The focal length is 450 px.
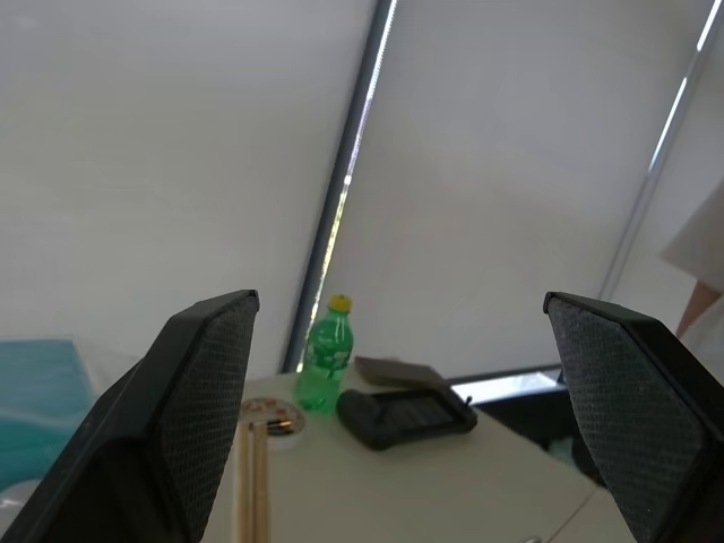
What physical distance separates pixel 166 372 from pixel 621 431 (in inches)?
2.93

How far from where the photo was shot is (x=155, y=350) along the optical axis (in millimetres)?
69

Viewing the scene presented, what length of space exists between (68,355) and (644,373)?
49.1cm

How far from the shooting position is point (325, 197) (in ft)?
2.99

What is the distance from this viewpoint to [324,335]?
60.1 cm

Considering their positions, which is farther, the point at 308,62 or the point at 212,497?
the point at 308,62

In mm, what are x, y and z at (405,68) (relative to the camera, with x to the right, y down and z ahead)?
(90, -423, 913)

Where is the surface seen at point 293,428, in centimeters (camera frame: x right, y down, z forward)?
(-8.3, 18.9, 54.6)

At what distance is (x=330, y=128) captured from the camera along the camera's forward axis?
34.15 inches

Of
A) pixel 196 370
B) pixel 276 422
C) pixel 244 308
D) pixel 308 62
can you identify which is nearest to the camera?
pixel 196 370

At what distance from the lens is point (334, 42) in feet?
2.66

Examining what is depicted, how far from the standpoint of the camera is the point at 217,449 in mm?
78

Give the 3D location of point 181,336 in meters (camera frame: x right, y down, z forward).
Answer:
(-0.029, 0.010, 0.072)

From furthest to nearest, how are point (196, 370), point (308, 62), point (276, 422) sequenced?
point (308, 62), point (276, 422), point (196, 370)

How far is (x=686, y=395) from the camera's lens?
63 mm

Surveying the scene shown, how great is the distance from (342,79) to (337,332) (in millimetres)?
510

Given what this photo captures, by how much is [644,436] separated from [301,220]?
85.8 centimetres

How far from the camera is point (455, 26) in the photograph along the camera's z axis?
94.1 centimetres

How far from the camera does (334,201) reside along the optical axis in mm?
931

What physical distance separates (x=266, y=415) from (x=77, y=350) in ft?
0.73

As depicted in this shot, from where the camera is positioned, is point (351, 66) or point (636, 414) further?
point (351, 66)

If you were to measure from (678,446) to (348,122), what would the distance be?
0.89 metres

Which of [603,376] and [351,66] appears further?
[351,66]
